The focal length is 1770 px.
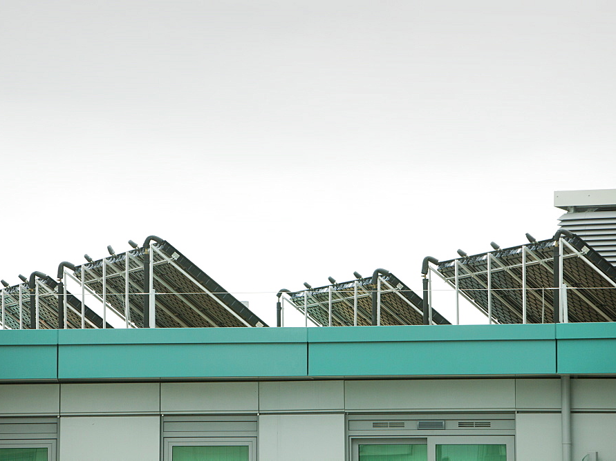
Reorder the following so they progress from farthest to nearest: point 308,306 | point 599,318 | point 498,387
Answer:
1. point 308,306
2. point 599,318
3. point 498,387

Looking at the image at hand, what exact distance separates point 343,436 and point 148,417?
6.68 feet

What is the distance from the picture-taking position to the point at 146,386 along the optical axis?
60.4 ft

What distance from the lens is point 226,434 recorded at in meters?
18.4

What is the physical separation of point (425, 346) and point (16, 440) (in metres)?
4.48

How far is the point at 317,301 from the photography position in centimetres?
3200

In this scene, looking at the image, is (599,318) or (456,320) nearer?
(456,320)

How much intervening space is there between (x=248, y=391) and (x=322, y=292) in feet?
38.4

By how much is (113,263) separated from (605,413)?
32.6 ft

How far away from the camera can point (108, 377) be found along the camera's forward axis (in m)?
17.6

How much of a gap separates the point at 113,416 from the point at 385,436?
2823mm

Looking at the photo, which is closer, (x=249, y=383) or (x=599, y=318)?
(x=249, y=383)

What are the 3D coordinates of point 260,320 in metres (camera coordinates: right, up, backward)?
(-0.57, -1.10, -21.48)

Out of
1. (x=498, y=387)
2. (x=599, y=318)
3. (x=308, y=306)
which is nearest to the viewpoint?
(x=498, y=387)

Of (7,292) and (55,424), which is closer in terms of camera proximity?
(55,424)

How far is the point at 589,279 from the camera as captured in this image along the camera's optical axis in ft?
67.2

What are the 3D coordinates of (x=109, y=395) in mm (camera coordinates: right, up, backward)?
(-2063, -1722, -18388)

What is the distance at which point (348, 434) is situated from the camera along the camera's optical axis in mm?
18297

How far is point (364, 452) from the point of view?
60.2 ft

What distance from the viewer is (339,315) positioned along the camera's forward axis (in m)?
32.0

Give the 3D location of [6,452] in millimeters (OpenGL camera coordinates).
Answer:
(-3164, -2333, -18558)

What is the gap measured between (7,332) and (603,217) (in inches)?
717

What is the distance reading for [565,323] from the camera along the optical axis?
677 inches
